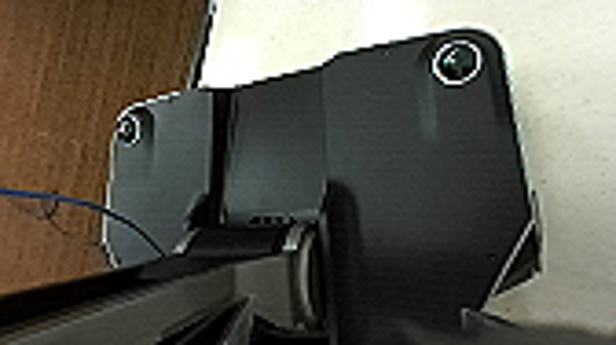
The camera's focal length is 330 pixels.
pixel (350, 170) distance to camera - 41.7 centimetres
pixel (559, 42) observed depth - 60.5 centimetres
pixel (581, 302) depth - 56.1 centimetres
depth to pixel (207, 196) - 51.6 centimetres
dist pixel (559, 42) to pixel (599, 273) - 41.3 centimetres
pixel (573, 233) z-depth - 57.4 centimetres
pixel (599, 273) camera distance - 55.4 centimetres
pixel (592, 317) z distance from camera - 54.8 centimetres
